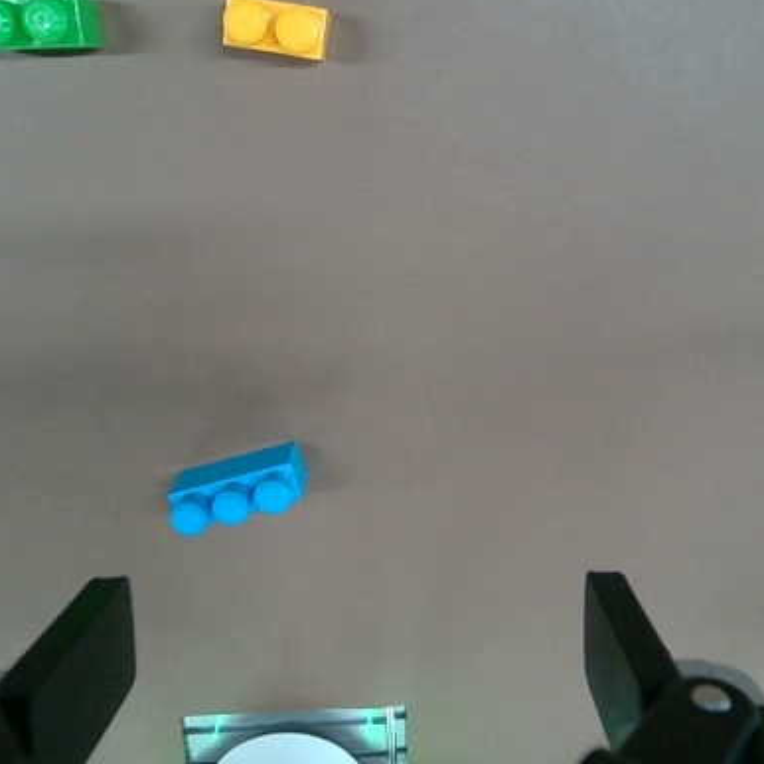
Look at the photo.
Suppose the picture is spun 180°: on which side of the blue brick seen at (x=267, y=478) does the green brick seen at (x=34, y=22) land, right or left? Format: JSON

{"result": "right"}

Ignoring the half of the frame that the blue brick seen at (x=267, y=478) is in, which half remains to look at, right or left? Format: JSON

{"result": "right"}

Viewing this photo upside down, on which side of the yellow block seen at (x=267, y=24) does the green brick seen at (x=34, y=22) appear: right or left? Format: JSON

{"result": "right"}

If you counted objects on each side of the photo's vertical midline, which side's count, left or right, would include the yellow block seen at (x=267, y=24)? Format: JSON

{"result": "left"}

